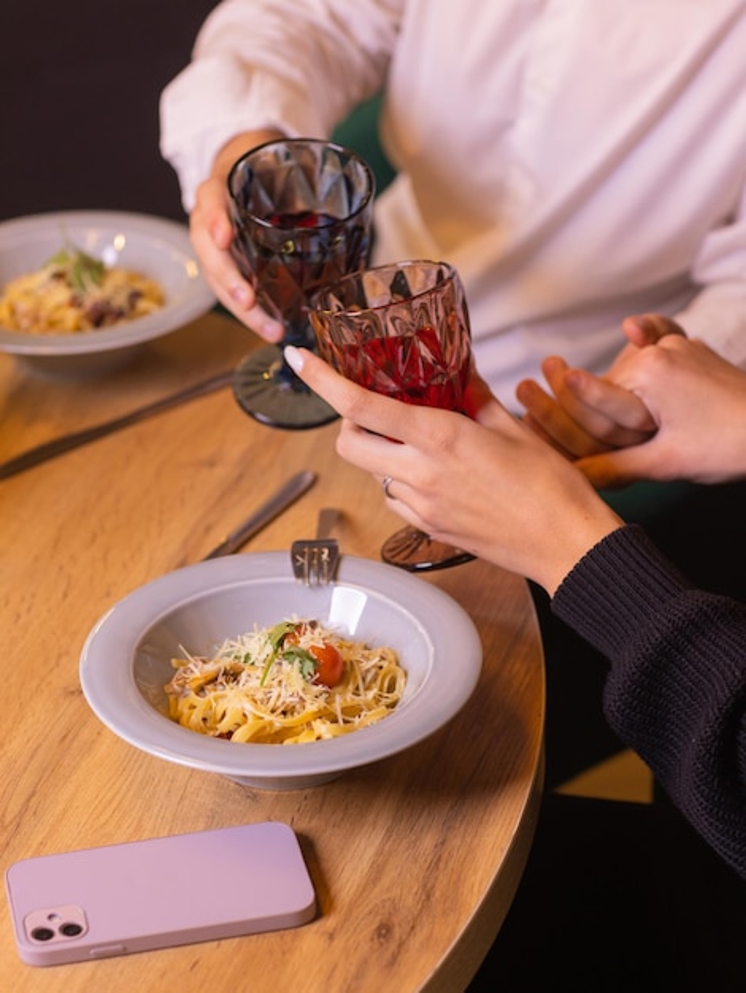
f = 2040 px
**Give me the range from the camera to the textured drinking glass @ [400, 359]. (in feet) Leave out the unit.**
3.7

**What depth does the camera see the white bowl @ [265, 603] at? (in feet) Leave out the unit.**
3.8

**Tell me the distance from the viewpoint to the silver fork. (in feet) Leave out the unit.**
3.9

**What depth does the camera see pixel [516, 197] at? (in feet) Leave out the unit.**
5.4

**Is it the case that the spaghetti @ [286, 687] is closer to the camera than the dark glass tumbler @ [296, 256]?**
yes

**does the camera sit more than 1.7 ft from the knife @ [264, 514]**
yes

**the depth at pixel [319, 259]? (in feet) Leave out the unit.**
4.1

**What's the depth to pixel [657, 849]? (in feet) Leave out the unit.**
4.3

